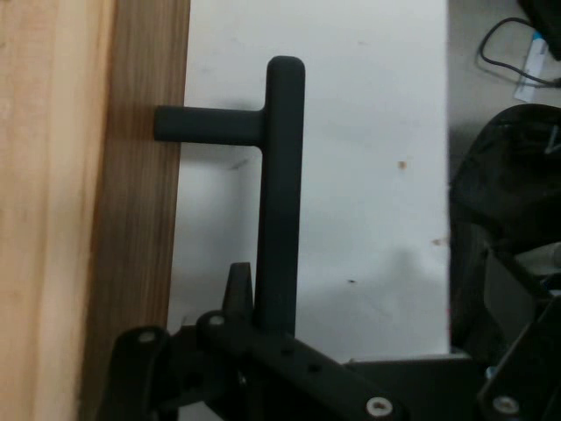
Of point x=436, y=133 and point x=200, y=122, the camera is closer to point x=200, y=122.
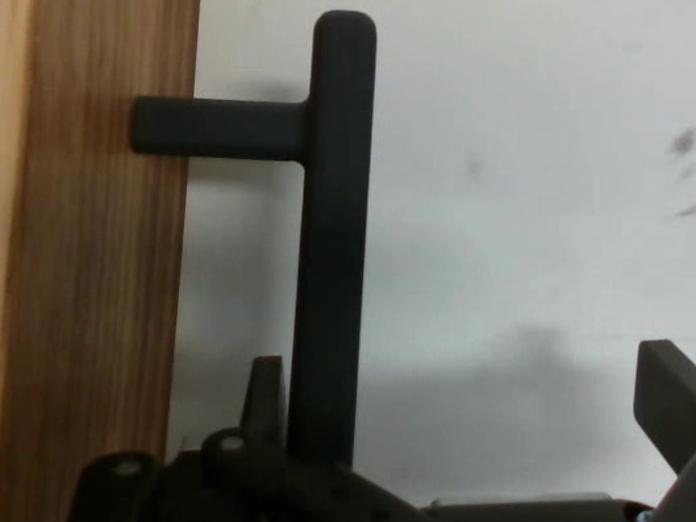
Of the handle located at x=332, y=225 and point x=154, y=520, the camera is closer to point x=154, y=520.
